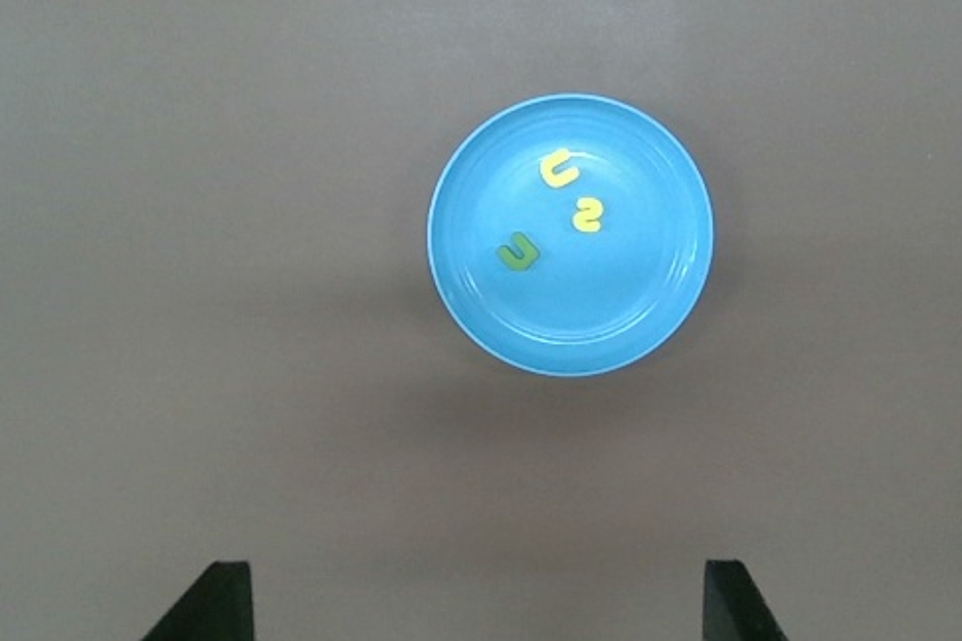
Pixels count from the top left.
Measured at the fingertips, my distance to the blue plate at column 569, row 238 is 15.6 inches.
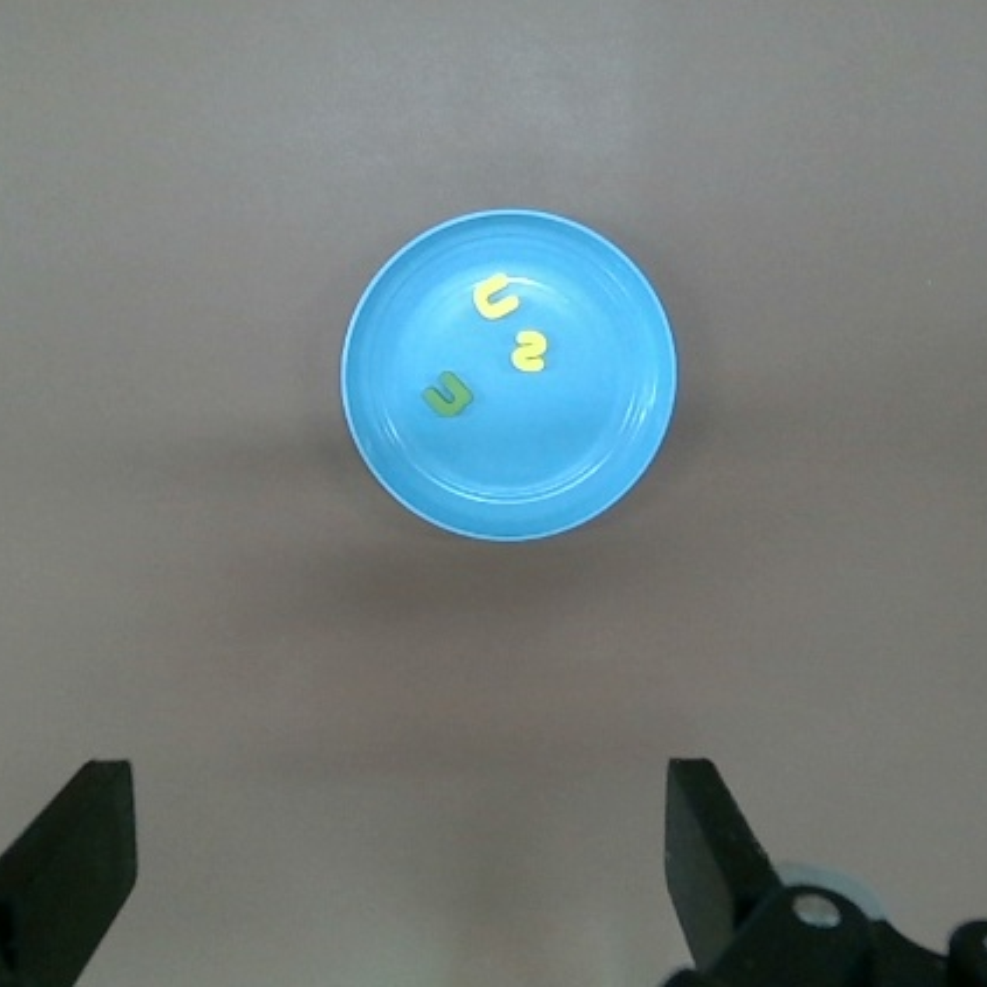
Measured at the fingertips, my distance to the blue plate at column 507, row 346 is 15.8 inches.
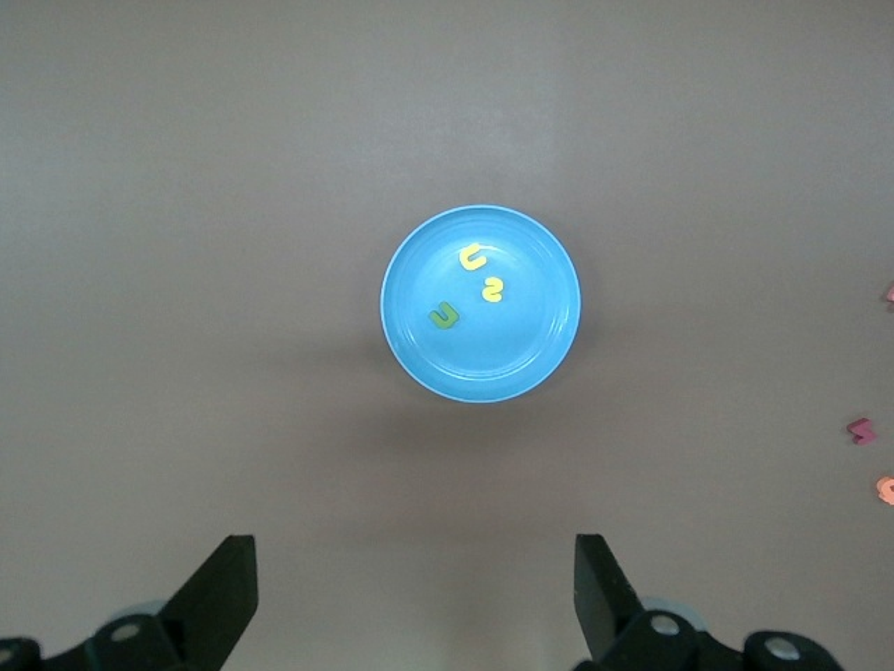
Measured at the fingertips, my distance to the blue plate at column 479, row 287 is 15.9 inches.
